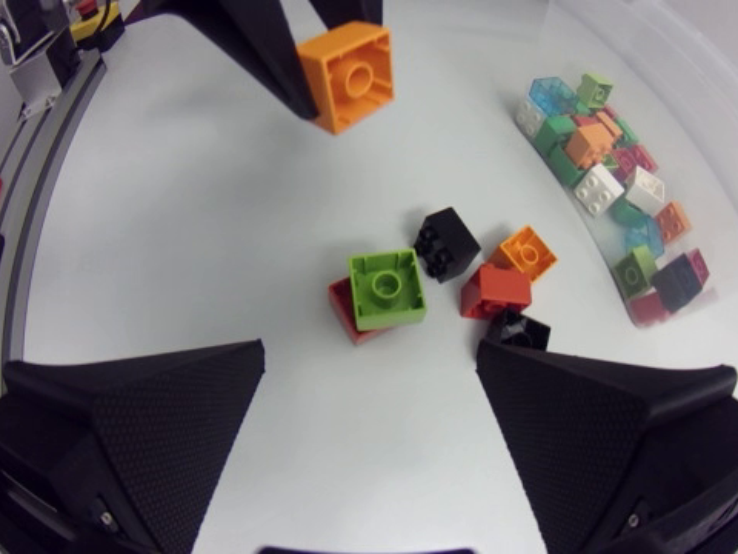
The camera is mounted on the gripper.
[request] From the camera's point of view, is the surface at (509, 214) or the surface at (228, 291) farther away? Answer in JSON.
[reply] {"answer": "surface at (509, 214)"}
[request] closer to camera: the surface at (234, 434) or the surface at (422, 465)? Answer in JSON.
[reply] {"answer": "surface at (234, 434)"}
[request] The surface at (194, 93) or the surface at (500, 337): which one is nearer the camera? Answer in JSON.
[reply] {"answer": "surface at (500, 337)"}
[request] How far away does the surface at (435, 336) sit from the point where this was shot in cm? Answer in JSON.
[reply] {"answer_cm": 19.7}
